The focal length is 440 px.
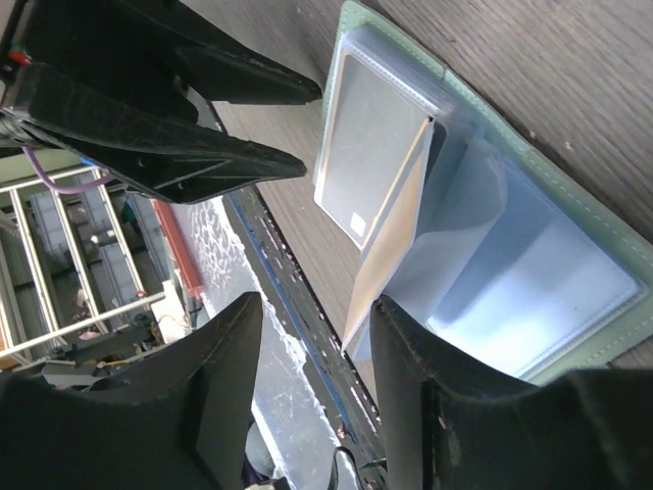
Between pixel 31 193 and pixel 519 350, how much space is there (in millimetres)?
4803

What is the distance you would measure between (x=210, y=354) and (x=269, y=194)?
0.28 metres

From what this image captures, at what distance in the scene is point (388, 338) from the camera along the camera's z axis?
10.7cm

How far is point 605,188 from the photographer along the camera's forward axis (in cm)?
12.0

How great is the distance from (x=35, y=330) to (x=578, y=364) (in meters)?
4.35

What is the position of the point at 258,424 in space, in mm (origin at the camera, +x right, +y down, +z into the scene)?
(-121, 320, 781)

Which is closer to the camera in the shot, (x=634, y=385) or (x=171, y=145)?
(x=634, y=385)

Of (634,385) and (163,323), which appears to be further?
(163,323)

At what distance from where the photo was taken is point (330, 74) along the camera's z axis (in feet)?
0.66

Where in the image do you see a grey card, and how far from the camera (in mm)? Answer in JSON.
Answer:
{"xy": [369, 153], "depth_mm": 180}

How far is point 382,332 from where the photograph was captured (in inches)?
4.60

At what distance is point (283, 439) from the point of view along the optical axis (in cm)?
64.0

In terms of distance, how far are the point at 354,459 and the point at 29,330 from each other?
413.7cm

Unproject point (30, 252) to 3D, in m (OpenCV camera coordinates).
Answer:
(-2.573, 0.067, 3.774)

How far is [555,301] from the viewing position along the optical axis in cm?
13.7

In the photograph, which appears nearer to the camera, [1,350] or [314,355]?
[314,355]

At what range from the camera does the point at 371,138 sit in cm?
17.5

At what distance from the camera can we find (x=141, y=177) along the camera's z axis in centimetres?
22.1
